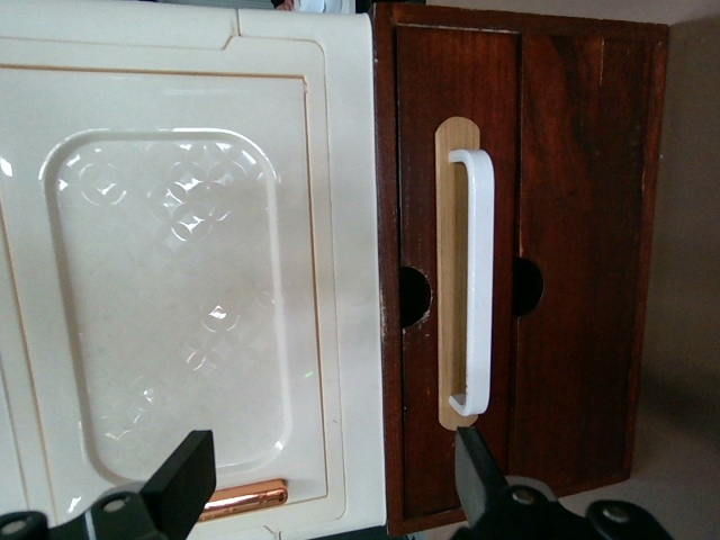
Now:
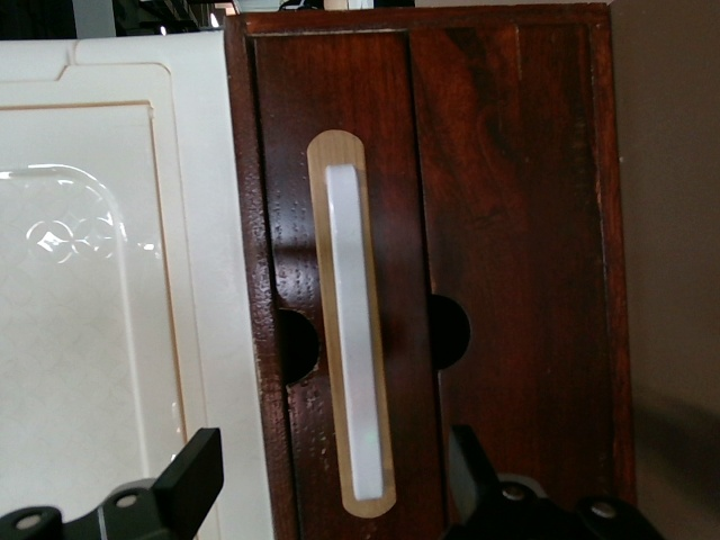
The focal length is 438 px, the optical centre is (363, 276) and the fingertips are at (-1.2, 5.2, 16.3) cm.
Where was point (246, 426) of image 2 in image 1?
[370, 361]
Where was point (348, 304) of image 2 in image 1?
[478, 266]
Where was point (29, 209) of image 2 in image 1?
[191, 169]
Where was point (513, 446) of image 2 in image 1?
[563, 374]
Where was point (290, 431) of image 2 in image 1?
[403, 365]
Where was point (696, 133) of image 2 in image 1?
out of view
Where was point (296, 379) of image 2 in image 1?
[411, 323]
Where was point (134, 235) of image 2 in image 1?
[285, 198]
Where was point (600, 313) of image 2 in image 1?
[632, 276]
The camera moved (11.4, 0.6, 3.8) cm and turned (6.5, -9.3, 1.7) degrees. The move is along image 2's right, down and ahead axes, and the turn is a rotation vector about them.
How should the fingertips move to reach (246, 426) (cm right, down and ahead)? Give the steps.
Match in image 1: (370, 361)
Lens distortion: small
With the camera's turn undone = (370, 361) rotated by (-6.5, 9.3, -1.7) degrees = (447, 415)
Parallax in x = 447 - 246 = 201 px
Pixels from centre = 447 - 363 = 84 px
Depth = (focal length · move right - pixels from centre · move ahead) / parallax = (438 · 11.4 - 84 · 3.8) / 201 = (4993.2 - 319.2) / 201 = 4674 / 201 = 23.3 cm
Right of the camera = (x - centre x) · depth / focal length = (246 - 363) · 23.3 / 438 = -6.2 cm
Down from the camera = (y - centre y) · depth / focal length = (426 - 276) · 23.3 / 438 = 8.0 cm
From the fingertips = (right, down, depth) - fingertips = (-6.2, 8.0, 23.3) - (-1.2, 5.2, 16.3) = (-5.0, 2.8, 7.0) cm
Between the fingers? no
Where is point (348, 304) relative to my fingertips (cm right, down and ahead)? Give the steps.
Match in image 1: (478, 266)
Lens distortion: small
With the camera's turn undone = (478, 266) rotated by (-6.5, 9.3, -1.7) degrees = (559, 312)
Parallax in x = 559 - 348 = 211 px
Pixels from centre = 559 - 363 = 196 px
Depth = (focal length · move right - pixels from centre · move ahead) / parallax = (438 · 11.4 - 196 · 3.8) / 211 = (4993.2 - 744.8) / 211 = 4248.4 / 211 = 20.1 cm
Right of the camera = (x - centre x) · depth / focal length = (348 - 363) · 20.1 / 438 = -0.7 cm
Down from the camera = (y - centre y) · depth / focal length = (304 - 276) · 20.1 / 438 = 1.3 cm
From the fingertips = (right, down, depth) - fingertips = (-0.7, 1.3, 20.1) - (-1.2, 5.2, 16.3) = (0.5, -3.9, 3.8) cm
Between the fingers? no
